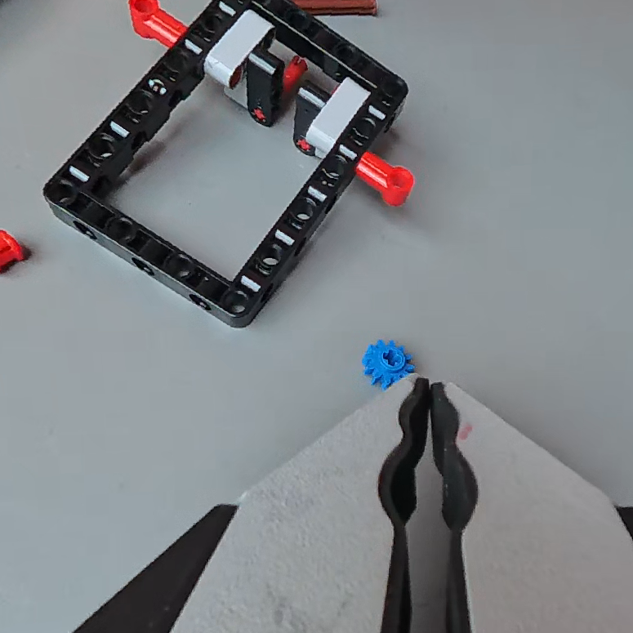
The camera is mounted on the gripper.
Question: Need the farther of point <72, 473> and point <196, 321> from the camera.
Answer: Probably point <196, 321>.

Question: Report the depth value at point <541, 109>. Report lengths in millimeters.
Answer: Maybe 264 mm.

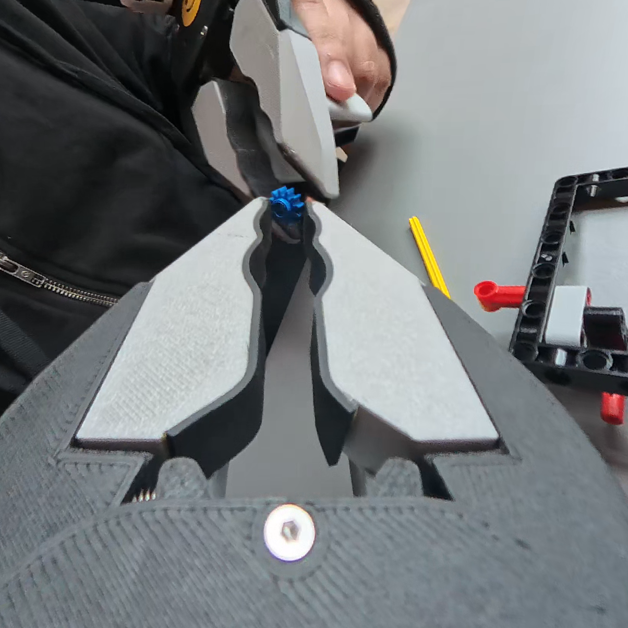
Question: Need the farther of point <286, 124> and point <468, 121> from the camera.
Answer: Probably point <468, 121>.

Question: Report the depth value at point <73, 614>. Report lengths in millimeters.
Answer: Maybe 48 mm.

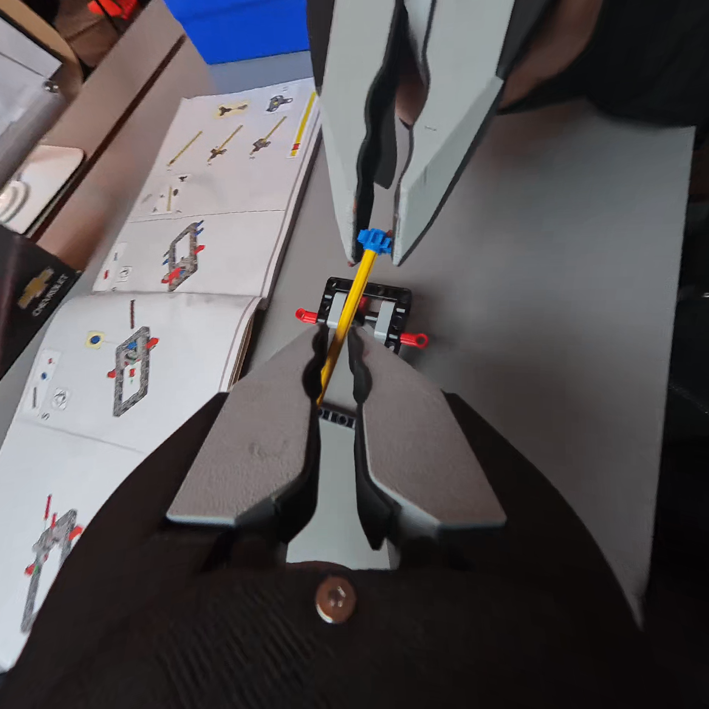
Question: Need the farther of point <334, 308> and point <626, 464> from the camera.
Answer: Probably point <334, 308>.

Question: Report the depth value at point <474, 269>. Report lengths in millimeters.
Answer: Maybe 229 mm.

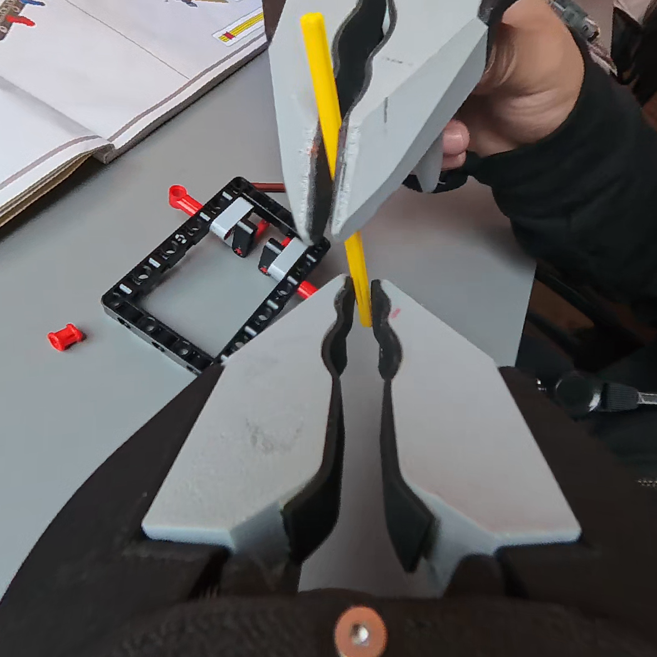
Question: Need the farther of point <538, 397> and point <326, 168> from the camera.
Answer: Probably point <326, 168>.

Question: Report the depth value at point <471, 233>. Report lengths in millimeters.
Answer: Maybe 331 mm.

